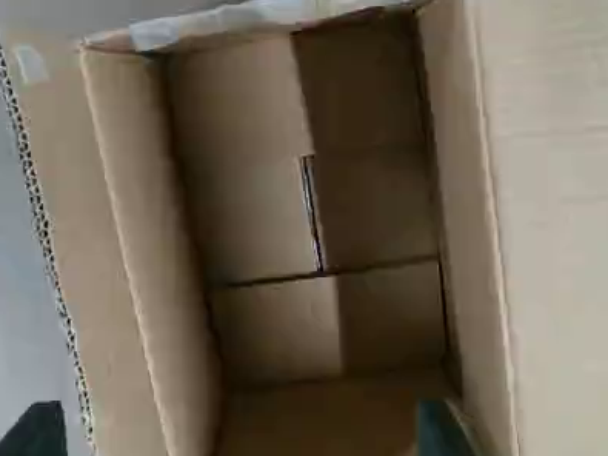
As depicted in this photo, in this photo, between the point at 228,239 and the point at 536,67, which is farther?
the point at 228,239

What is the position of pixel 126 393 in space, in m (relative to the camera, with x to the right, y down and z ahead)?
(-0.106, 0.099, 0.357)

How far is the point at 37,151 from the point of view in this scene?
0.28 m

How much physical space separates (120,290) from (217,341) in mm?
252

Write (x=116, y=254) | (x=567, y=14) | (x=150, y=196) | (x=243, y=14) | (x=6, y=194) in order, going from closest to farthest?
(x=567, y=14)
(x=243, y=14)
(x=116, y=254)
(x=150, y=196)
(x=6, y=194)

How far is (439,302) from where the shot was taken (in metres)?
0.59

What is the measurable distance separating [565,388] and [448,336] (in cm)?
20.6

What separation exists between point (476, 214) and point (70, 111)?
0.842 feet

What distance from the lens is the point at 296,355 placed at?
606 mm

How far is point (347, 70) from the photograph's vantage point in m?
0.53

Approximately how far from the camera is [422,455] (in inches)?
5.35

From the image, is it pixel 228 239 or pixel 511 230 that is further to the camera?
pixel 228 239

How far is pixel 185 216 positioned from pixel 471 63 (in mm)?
303

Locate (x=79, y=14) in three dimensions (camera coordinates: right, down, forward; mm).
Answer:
(-206, -195, 526)

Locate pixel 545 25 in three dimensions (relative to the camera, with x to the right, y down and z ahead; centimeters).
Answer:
(13.0, -11.0, 32.0)

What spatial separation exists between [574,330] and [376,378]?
276 millimetres

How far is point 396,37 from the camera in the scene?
52.6cm

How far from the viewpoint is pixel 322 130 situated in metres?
0.55

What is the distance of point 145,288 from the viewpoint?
405 mm

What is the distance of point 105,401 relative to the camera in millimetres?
324

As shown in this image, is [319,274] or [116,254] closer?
[116,254]

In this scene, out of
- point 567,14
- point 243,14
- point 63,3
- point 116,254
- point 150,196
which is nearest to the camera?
point 567,14

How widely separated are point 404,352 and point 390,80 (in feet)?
0.87
